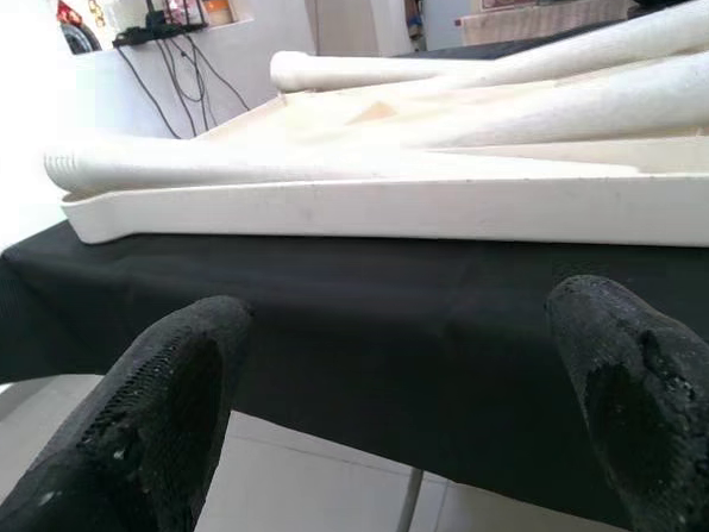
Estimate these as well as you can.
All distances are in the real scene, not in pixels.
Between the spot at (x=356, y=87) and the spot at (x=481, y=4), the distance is 129.7 centimeters.
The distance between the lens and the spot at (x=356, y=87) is 46.8 centimeters.
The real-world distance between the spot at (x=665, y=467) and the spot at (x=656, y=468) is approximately 0.2 centimeters.
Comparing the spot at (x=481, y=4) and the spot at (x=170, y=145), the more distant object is the spot at (x=481, y=4).
